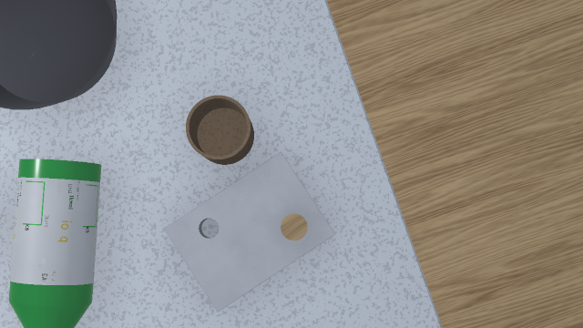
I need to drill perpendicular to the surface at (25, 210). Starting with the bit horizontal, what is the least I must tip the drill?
about 59 degrees
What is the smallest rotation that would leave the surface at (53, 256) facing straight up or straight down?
about 16 degrees
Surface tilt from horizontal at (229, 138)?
about 0 degrees
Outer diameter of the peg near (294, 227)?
about 2.3 cm
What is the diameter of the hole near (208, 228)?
about 1.7 cm
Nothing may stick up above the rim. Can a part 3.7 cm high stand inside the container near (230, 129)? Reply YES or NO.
YES
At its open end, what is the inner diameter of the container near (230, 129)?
about 4.7 cm
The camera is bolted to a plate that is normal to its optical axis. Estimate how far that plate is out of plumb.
about 86 degrees
